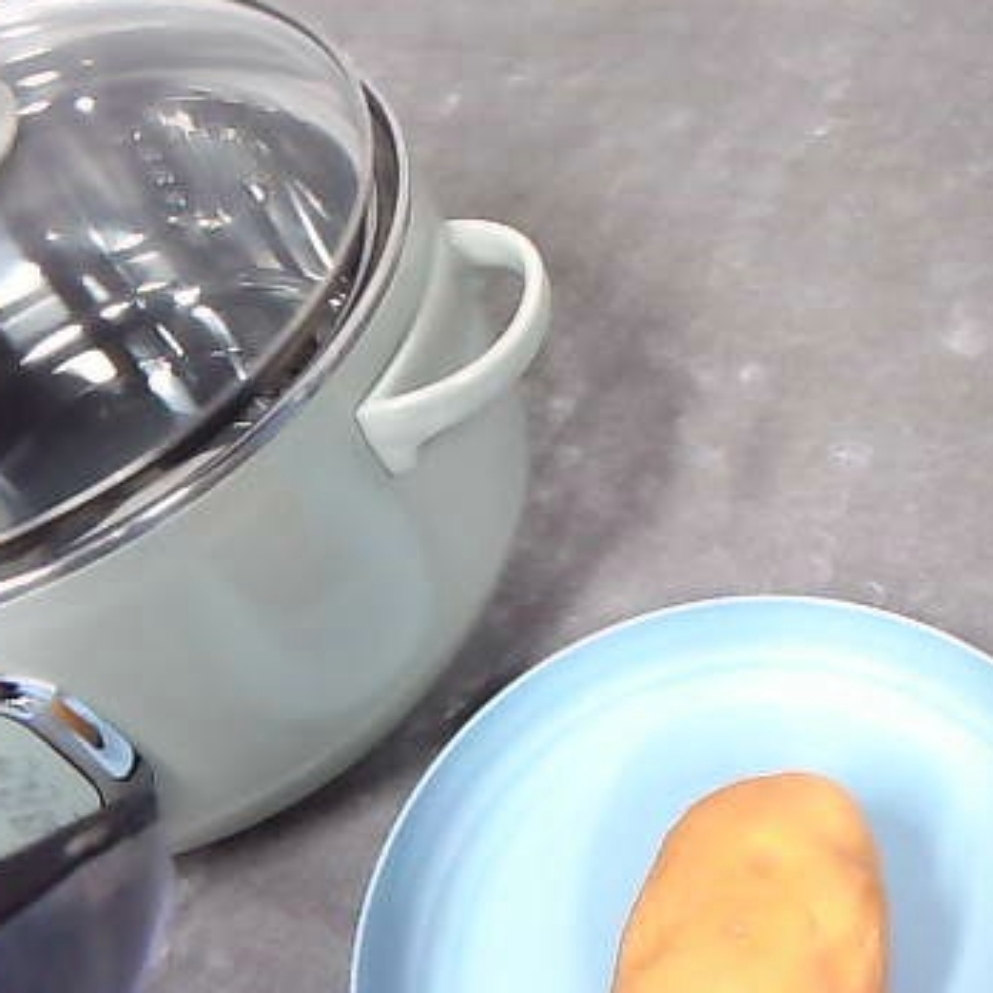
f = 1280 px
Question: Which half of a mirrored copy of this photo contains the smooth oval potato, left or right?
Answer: left

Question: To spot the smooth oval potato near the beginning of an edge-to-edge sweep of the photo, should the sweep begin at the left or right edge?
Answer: right

